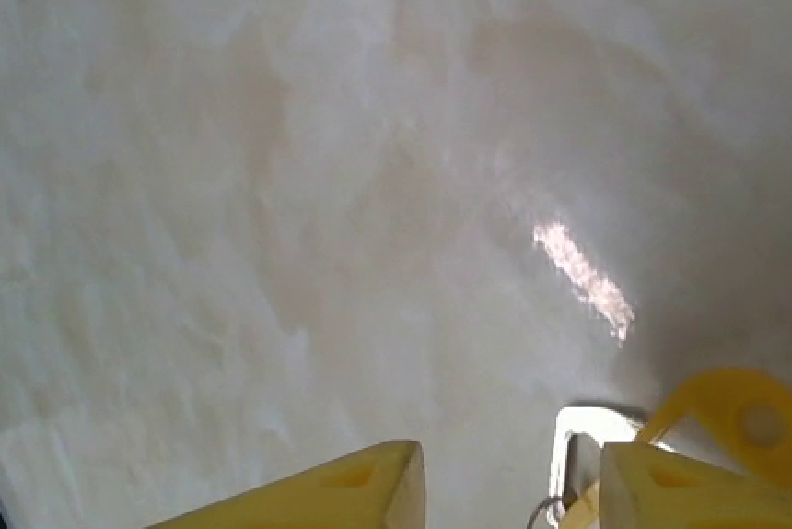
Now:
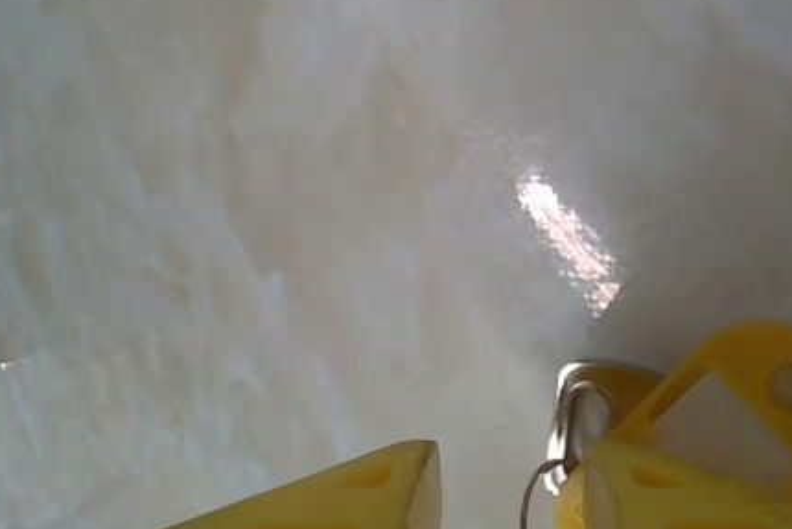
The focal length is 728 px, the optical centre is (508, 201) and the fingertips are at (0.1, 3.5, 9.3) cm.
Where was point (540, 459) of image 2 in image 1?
[541, 496]
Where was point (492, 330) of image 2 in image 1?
[496, 379]
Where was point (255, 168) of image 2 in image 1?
[280, 236]
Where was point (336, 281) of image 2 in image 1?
[355, 337]
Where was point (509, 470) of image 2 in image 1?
[513, 508]
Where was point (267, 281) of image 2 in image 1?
[293, 338]
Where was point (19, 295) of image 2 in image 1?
[61, 354]
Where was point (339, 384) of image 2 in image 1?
[359, 431]
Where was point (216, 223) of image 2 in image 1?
[246, 286]
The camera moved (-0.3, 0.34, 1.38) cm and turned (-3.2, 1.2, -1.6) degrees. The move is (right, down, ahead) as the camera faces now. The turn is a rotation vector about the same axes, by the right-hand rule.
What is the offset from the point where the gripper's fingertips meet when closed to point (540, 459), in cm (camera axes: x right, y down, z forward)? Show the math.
Match in image 1: (541, 496)
Lens distortion: small
With the camera's turn undone = (541, 496) rotated by (3.2, -1.2, 1.6) degrees = (518, 450)
Parallax in x = 518 − 540 = -22 px
Pixels from centre = 518 − 508 = 10 px
Depth = (focal length × move right − pixels from centre × move ahead) ÷ parallax = (728 × (-0.3) − 10 × 1.38) ÷ (-22) = (-218.4 − 13.8) ÷ (-22) = -232.2 ÷ (-22) = 10.6 cm
Right of the camera = (x − centre x) × depth ÷ focal length = (540 − 508) × 10.6 ÷ 728 = 0.5 cm
Down from the camera = (y − centre y) × depth ÷ focal length = (459 − 201) × 10.6 ÷ 728 = 3.8 cm
Offset = (right, down, depth) − fingertips = (0.5, 3.8, 10.6) − (0.1, 3.5, 9.3) = (0.4, 0.3, 1.3) cm
Between the fingers? maybe
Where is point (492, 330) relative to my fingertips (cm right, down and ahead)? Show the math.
Match in image 1: (496, 379)
Lens distortion: small
With the camera's turn undone = (496, 379) rotated by (3.2, -1.2, 1.6) degrees = (477, 336)
Parallax in x = 477 − 492 = -15 px
Pixels from centre = 477 − 508 = -31 px
Depth = (focal length × move right − pixels from centre × move ahead) ÷ parallax = (728 × (-0.3) − (-31) × 1.38) ÷ (-15) = (-218.4 − (-42.78)) ÷ (-15) = -175.62 ÷ (-15) = 11.7 cm
Right of the camera = (x − centre x) × depth ÷ focal length = (492 − 508) × 11.7 ÷ 728 = -0.3 cm
Down from the camera = (y − centre y) × depth ÷ focal length = (330 − 201) × 11.7 ÷ 728 = 2.1 cm
Offset = (right, down, depth) − fingertips = (-0.3, 2.1, 11.7) − (0.1, 3.5, 9.3) = (-0.4, -1.4, 2.4) cm
Between the fingers? no
